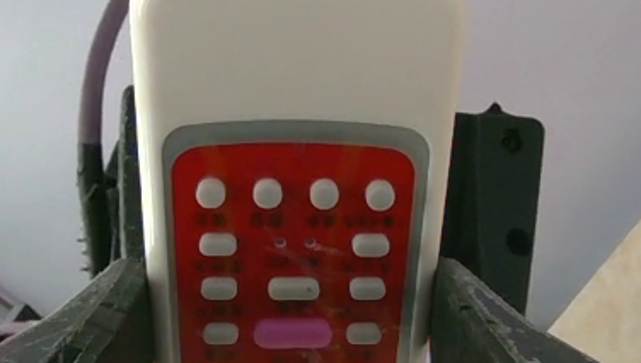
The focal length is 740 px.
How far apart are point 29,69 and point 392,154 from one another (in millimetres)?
683

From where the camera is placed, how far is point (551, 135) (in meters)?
0.705

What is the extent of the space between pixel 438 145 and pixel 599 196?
649 mm

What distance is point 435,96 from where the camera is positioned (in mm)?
123

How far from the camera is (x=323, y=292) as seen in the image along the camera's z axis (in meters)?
0.129

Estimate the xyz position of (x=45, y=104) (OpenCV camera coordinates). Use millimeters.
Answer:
(-280, -78, 743)

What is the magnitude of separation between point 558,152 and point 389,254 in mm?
622

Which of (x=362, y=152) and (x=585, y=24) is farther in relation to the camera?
(x=585, y=24)

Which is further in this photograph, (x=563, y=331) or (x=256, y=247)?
(x=563, y=331)

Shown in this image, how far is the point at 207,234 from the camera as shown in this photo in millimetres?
125

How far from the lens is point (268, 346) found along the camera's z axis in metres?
0.133

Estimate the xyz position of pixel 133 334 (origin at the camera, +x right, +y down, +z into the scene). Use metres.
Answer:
(-0.029, 0.024, 0.116)

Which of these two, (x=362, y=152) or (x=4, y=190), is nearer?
(x=362, y=152)

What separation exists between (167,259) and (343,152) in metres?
0.035

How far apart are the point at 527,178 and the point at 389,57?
4.39 inches

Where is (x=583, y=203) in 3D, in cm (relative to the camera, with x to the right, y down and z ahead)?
(25.9, 2.2, 72.9)

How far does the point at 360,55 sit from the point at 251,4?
0.76 inches

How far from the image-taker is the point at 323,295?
0.130 metres

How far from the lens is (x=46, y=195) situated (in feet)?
2.573

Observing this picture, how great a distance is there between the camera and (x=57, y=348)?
3.72 inches

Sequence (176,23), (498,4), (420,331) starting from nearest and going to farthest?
(176,23) → (420,331) → (498,4)

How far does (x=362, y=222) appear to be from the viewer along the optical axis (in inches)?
4.99

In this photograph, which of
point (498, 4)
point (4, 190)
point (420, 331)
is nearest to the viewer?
point (420, 331)
